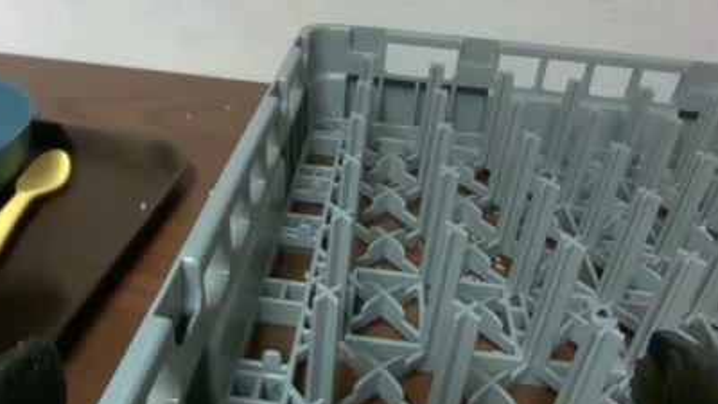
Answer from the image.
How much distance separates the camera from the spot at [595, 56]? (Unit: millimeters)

477 mm.

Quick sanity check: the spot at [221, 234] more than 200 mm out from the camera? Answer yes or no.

Yes.

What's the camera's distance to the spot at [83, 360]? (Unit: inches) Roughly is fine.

12 in.

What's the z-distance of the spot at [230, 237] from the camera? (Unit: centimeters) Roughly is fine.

26 cm.

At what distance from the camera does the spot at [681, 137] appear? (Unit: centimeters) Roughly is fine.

49 cm.

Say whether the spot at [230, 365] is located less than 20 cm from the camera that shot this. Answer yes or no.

No.

